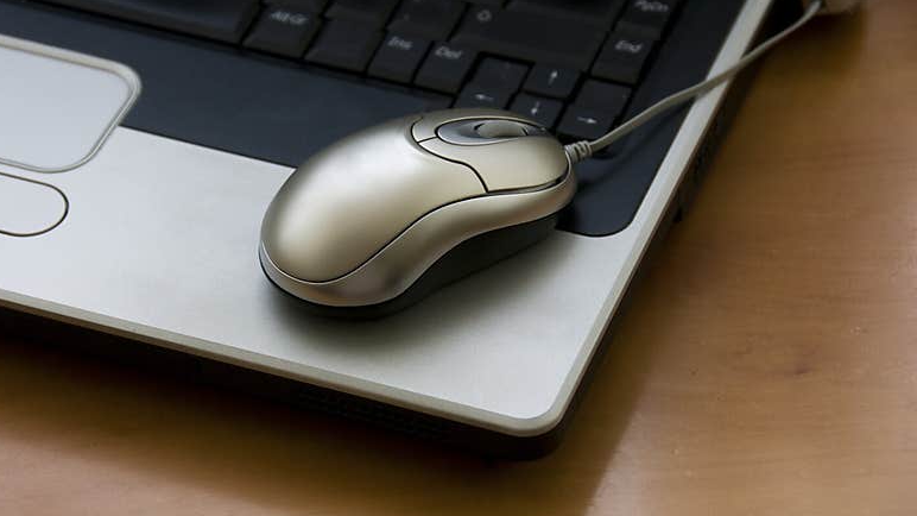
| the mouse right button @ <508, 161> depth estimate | 59 cm. |
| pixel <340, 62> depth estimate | 65 cm. |
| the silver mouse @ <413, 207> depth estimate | 57 cm. |
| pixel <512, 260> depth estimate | 60 cm. |
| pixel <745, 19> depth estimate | 66 cm. |
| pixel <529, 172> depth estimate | 59 cm. |
